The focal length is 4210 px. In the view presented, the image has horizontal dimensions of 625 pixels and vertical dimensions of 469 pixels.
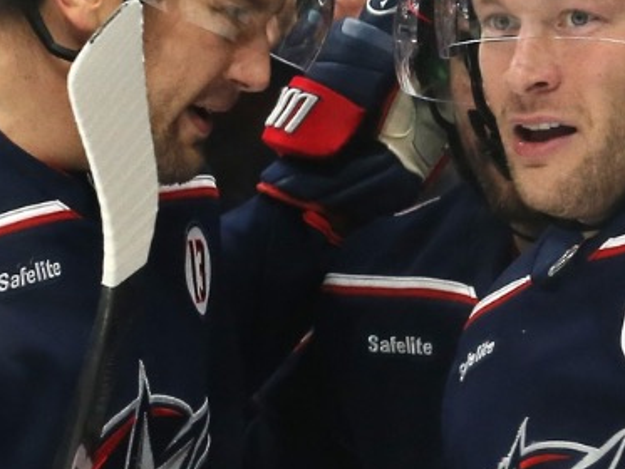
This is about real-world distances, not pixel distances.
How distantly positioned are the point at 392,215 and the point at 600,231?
1.04m

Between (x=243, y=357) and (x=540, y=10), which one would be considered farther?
(x=243, y=357)

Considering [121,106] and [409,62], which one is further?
[409,62]

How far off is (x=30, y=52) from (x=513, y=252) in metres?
0.77

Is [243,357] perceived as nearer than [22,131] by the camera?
No

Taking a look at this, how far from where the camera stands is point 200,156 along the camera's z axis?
3871 mm

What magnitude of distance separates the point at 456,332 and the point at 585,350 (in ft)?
3.26

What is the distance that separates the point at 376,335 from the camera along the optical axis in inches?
169

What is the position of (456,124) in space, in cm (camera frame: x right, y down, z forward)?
(14, -11, 410)

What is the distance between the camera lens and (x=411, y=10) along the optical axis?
4.01 metres

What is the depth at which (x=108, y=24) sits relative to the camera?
3145mm

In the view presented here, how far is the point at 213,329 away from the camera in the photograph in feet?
13.5

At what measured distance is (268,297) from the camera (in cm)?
433

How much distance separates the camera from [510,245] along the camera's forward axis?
4.24 metres

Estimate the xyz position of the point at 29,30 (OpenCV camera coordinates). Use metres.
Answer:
(-0.24, -0.18, 3.64)

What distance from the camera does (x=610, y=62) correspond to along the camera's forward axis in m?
3.40

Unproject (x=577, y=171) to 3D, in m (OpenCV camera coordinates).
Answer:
(0.21, -0.05, 3.38)

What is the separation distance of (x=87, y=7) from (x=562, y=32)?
451 millimetres

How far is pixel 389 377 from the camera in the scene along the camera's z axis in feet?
14.1

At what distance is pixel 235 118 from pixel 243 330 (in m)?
1.16

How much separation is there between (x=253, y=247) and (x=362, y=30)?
0.28 m
